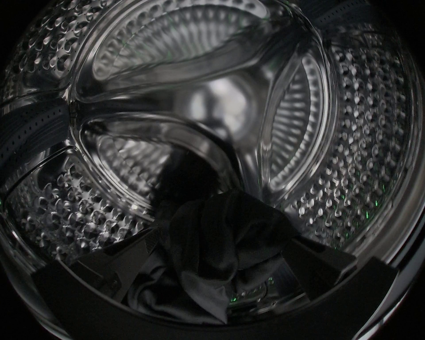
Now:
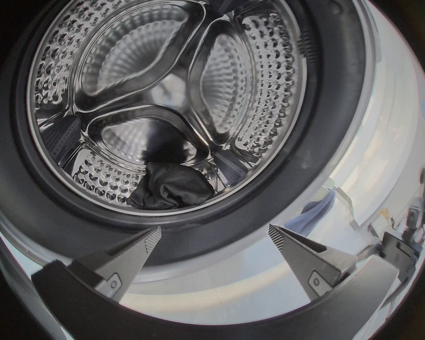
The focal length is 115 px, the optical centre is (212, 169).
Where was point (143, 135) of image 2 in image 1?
[159, 167]
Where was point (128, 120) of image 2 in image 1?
[141, 136]
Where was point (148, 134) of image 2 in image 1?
[166, 168]
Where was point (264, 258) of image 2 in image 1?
out of view
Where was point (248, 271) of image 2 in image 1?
out of view
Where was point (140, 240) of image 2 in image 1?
on the gripper
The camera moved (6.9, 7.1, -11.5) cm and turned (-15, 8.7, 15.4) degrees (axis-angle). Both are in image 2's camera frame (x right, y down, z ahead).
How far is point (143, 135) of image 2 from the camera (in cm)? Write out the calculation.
Match in image 1: (159, 167)
Lens distortion: too large to triangulate
Depth ≈ 27.0 cm
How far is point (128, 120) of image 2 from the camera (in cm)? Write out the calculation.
Match in image 1: (141, 136)
Lens distortion: too large to triangulate
Depth ≈ 22.6 cm
